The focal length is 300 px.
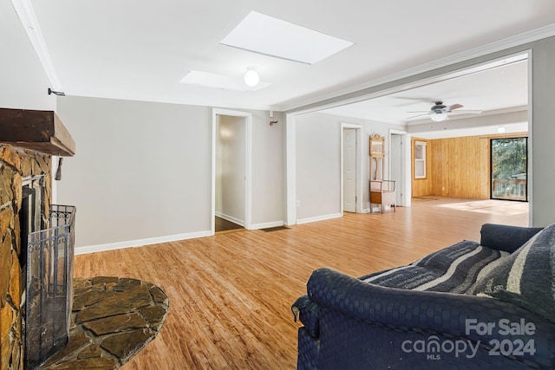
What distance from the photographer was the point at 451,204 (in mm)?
8711

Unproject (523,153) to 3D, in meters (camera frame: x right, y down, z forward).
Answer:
(7.62, -0.97, 9.20)

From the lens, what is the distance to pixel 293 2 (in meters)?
1.99

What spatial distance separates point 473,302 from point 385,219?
18.9ft

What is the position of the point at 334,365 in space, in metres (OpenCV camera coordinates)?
(0.22, 0.70, 1.14)

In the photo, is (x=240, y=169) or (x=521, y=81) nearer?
(x=521, y=81)

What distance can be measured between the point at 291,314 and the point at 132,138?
3411 millimetres

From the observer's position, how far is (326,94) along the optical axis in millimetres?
4453

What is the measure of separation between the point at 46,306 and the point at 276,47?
105 inches

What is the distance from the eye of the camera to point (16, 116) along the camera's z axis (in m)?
1.12

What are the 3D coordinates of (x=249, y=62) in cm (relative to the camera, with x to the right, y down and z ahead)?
(-29, -128, 310)

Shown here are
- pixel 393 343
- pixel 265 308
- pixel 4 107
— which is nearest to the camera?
pixel 393 343

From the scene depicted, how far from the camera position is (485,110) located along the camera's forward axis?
20.2 ft

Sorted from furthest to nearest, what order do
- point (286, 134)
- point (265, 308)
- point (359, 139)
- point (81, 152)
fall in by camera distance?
point (359, 139)
point (286, 134)
point (81, 152)
point (265, 308)

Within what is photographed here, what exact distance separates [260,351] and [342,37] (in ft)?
8.11

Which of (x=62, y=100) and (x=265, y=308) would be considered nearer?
(x=265, y=308)

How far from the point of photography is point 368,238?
4699mm

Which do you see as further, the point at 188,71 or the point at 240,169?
the point at 240,169

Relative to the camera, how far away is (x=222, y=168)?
21.3ft

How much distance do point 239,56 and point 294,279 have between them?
2302mm

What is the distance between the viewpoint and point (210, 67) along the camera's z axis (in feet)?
10.6

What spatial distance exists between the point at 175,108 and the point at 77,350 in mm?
3638

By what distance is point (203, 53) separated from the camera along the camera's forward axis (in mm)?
2846
